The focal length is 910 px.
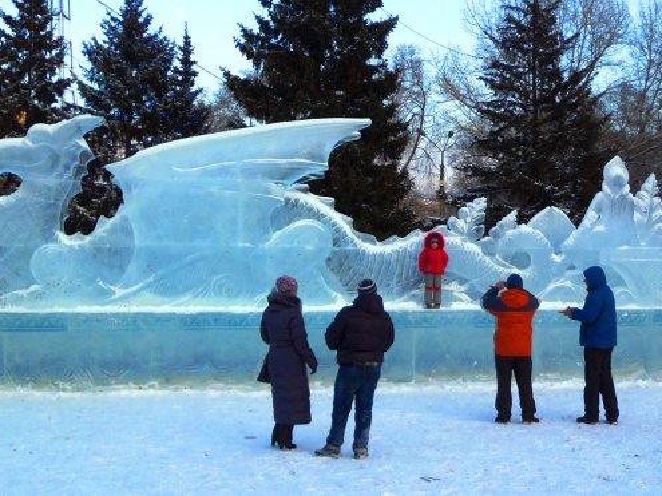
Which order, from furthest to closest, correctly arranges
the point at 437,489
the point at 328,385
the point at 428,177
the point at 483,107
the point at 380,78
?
the point at 428,177
the point at 483,107
the point at 380,78
the point at 328,385
the point at 437,489

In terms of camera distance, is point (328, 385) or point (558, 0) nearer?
point (328, 385)

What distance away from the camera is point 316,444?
6.89 meters

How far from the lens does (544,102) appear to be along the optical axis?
79.1 feet

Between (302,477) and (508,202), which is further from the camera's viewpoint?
(508,202)

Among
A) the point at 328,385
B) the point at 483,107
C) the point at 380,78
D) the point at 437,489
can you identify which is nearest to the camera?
the point at 437,489

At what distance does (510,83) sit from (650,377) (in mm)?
14653

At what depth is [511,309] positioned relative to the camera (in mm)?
7624

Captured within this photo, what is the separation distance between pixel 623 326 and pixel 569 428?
351cm

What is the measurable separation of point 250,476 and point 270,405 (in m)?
2.96

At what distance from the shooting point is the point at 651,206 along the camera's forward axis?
36.6 feet

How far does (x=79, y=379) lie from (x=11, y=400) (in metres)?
0.86

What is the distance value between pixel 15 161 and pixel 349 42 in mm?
12183

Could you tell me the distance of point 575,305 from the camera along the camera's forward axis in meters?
10.8

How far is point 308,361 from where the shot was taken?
6410 mm

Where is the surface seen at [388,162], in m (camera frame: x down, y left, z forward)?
(-2.19, -1.48, 23.34)

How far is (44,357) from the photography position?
33.0 ft

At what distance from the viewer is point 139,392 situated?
9.84 meters

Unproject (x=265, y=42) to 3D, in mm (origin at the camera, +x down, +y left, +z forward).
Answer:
(-4907, 1552, 21859)

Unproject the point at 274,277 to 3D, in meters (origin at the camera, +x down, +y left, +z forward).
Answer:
(0.34, 0.64, 10.48)

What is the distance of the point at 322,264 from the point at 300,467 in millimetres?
4621

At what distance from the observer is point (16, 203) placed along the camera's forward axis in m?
10.4

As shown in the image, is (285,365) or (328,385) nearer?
(285,365)
